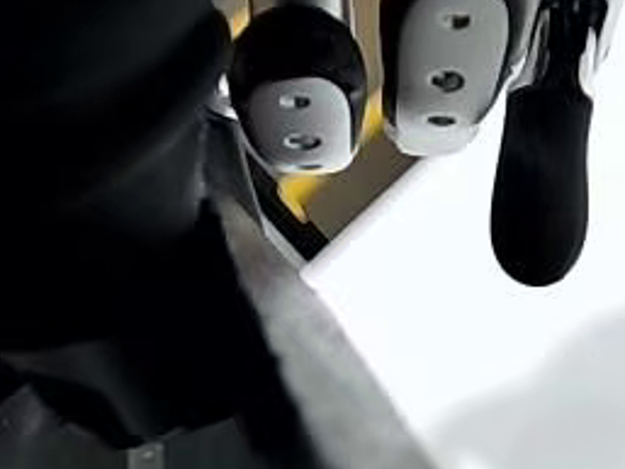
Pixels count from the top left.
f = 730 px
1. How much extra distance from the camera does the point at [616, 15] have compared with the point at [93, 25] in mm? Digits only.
69
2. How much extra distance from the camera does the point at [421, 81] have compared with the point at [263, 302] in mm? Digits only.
59
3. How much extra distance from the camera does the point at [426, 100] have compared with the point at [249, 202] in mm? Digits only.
45
